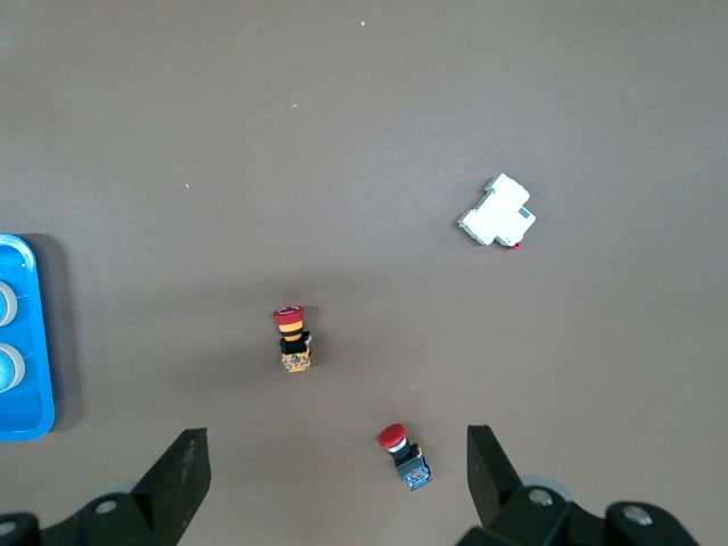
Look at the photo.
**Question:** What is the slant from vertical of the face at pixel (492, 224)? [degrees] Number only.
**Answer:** 89

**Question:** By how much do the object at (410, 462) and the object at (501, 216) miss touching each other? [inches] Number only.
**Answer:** 9.9

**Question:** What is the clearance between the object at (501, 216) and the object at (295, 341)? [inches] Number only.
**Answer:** 8.4

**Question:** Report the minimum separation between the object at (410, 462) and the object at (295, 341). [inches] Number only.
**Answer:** 5.1

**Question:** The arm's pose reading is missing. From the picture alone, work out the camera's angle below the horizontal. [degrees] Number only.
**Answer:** 84

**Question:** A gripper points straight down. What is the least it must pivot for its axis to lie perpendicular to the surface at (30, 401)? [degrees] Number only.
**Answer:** 2

